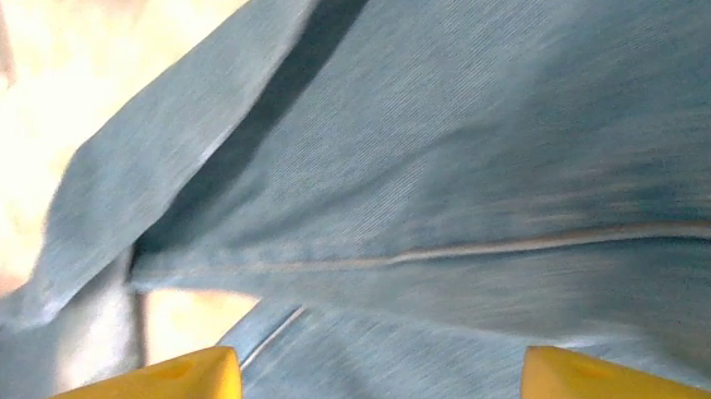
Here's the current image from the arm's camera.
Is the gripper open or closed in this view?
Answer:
The gripper is open, with a wide gap between its fingers.
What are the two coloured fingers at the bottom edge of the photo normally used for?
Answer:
Gripping and picking up objects
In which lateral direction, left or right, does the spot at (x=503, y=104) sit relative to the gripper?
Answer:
right
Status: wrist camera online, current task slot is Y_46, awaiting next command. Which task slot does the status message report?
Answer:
The status message reports task slot Y_46.
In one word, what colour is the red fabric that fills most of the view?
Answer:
Blue
